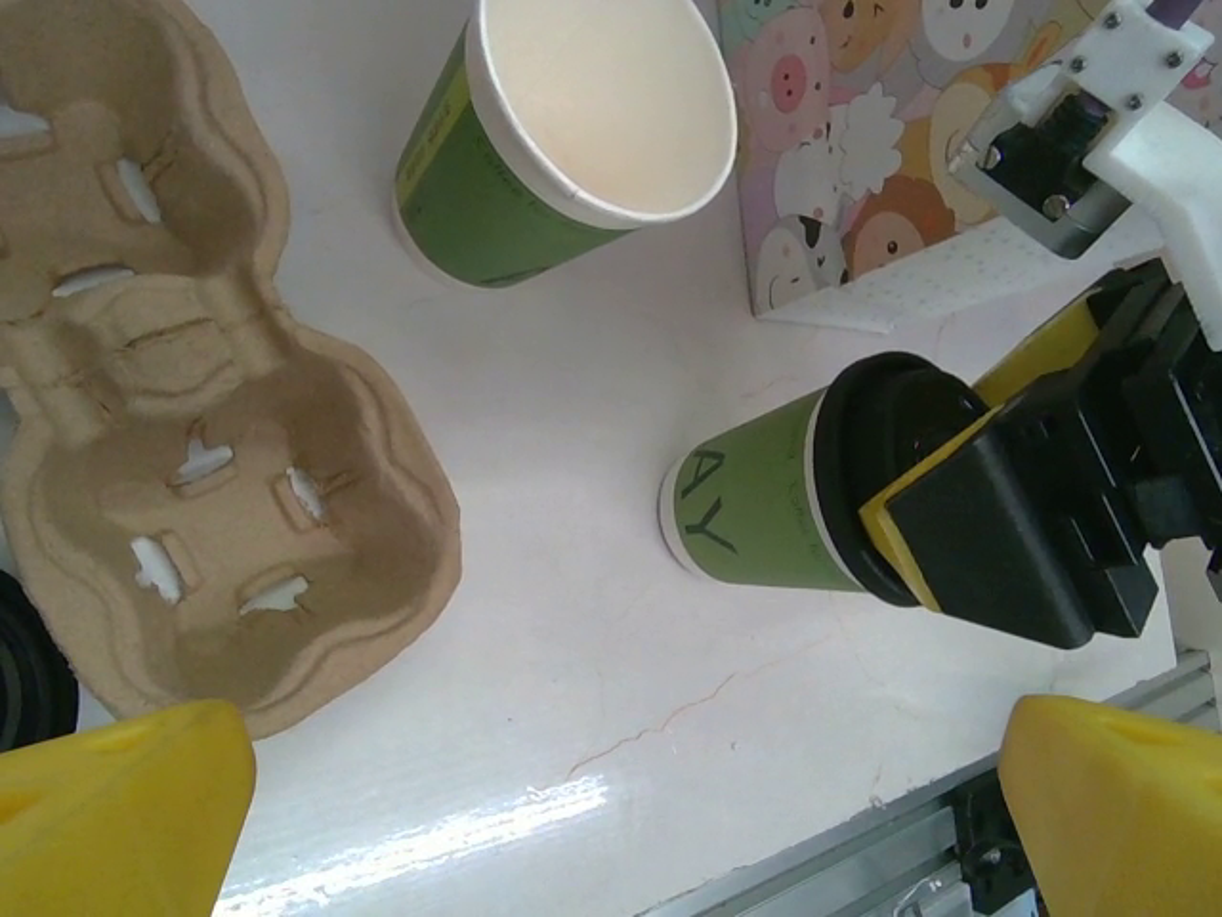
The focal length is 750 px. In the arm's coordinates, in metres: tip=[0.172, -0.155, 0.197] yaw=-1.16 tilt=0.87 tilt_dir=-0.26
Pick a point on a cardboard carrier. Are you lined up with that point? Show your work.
Cardboard carrier: at (210, 363)
Going straight down, the gripper lands at: (322, 665)
Offset right in the picture ≈ -0.035 m
Offset up in the picture ≈ 0.080 m
Picture right, in the arm's axes = (cos(yaw), sin(yaw)) = (cos(-1.16), sin(-1.16)) = (0.399, -0.917)
Picture up, in the arm's axes = (-sin(yaw), cos(yaw)) = (0.917, 0.399)
Move = offset right × picture right + offset up × picture up = -0.035 × (0.399, -0.917) + 0.080 × (0.917, 0.399) = (0.059, 0.064) m
Target = tip + move = (0.172, -0.155) + (0.059, 0.064) = (0.231, -0.091) m
Distance to move = √(0.059² + 0.064²) = 0.087 m
Lined up (within 0.02 m)? 0.087 ≥ 0.02, so no
